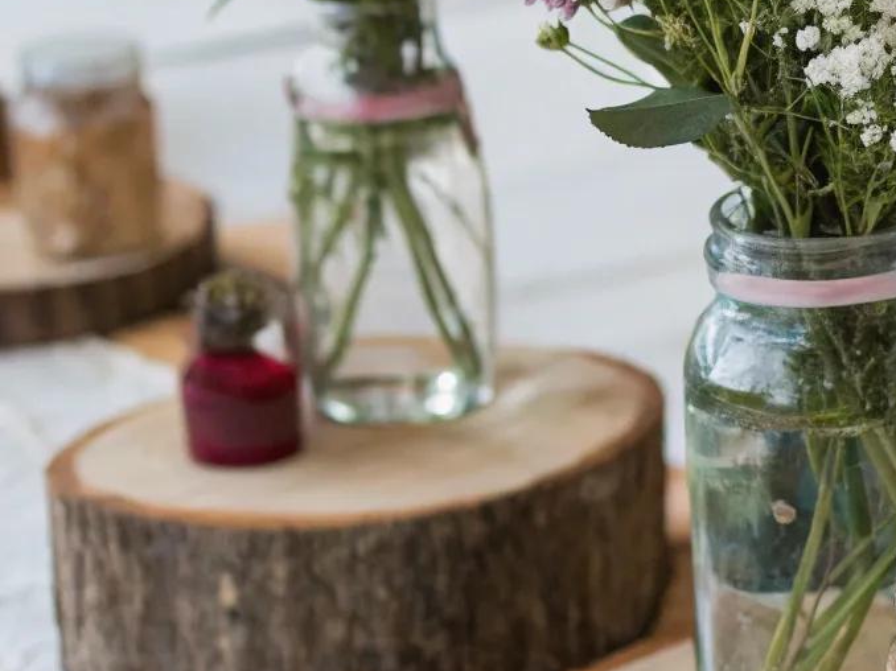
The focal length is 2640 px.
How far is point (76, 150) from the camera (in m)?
1.56
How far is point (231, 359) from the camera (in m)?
1.17
